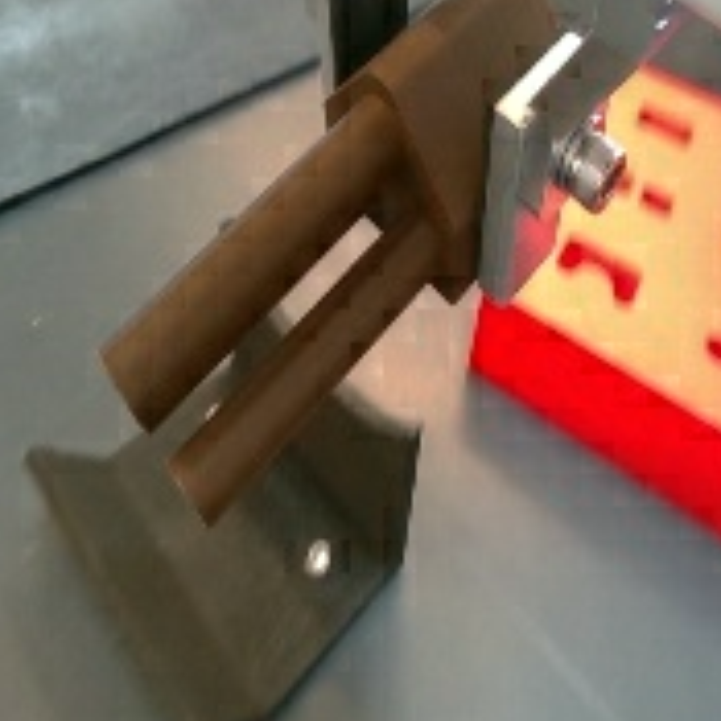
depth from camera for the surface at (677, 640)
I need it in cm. 27.8 cm.
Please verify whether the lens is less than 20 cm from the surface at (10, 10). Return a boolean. False
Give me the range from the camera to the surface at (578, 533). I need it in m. 0.304 m.
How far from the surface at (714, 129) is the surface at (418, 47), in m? 0.372 m.
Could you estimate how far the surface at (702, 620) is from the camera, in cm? 28.3 cm.
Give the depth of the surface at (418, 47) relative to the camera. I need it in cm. 11.8 cm.
